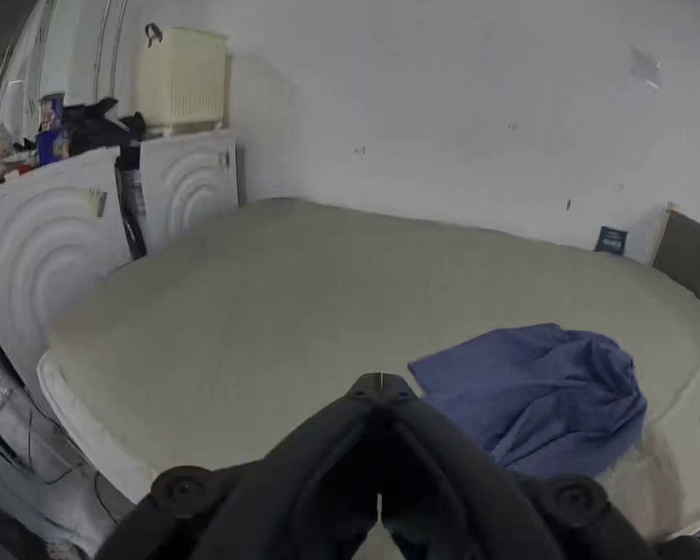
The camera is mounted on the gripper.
Work out which of the spot at (326, 111) and the spot at (415, 324) is closer to the camera.
Answer:
the spot at (415, 324)
How far from the spot at (413, 160) is the spot at (415, 324)?
Answer:
84.1 cm
At what distance from the camera does the spot at (590, 228) appear?
Answer:
97.4 cm
